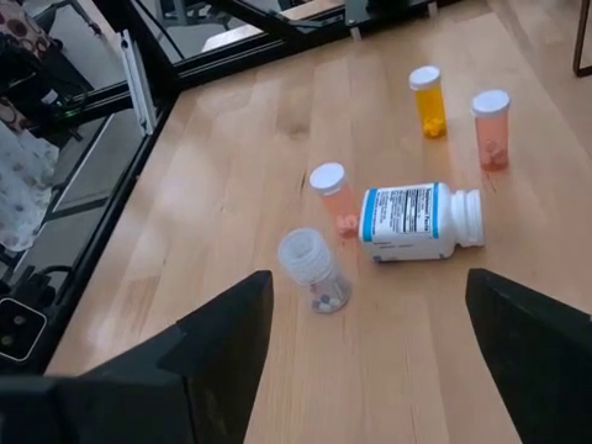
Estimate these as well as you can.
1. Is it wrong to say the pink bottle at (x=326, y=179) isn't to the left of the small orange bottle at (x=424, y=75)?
yes
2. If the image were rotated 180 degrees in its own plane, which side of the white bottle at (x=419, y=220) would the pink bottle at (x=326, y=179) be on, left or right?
right
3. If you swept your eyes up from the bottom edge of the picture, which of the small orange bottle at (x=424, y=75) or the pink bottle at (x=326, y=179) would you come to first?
the pink bottle
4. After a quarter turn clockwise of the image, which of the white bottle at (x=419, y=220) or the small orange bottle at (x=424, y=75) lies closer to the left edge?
the white bottle
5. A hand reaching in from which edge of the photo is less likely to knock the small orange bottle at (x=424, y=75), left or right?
left
